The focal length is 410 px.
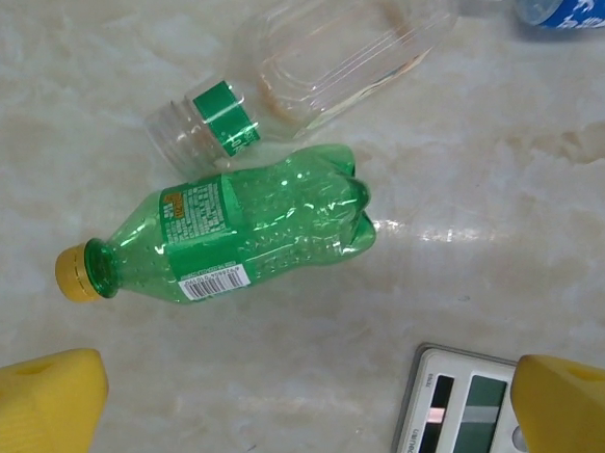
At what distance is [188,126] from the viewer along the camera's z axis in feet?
0.65

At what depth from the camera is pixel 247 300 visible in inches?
9.84

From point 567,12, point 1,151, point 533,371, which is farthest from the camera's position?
point 1,151

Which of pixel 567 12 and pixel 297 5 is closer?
pixel 567 12

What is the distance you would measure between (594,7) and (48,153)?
31.1 centimetres

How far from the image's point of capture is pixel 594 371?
81 mm

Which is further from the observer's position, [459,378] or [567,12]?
[459,378]

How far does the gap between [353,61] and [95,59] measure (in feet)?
0.51

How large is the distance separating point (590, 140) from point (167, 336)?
0.29m

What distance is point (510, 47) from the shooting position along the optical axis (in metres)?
0.25

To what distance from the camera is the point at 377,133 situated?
0.816 ft

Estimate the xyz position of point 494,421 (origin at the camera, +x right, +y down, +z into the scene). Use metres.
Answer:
(0.117, 0.119, 0.246)

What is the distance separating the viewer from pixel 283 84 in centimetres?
24.5

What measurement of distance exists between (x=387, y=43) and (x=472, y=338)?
19.0 cm

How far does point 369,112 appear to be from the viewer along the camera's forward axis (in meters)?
0.25

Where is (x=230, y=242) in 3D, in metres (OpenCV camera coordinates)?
(-0.033, 0.007, 0.187)

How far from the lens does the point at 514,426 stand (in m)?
0.24

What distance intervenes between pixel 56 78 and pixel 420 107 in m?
0.22

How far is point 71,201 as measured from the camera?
244 mm

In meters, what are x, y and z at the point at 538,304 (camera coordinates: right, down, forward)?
(0.150, 0.050, 0.256)

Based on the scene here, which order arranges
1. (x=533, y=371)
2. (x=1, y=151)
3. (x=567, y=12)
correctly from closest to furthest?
(x=533, y=371)
(x=567, y=12)
(x=1, y=151)

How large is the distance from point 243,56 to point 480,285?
0.20 metres
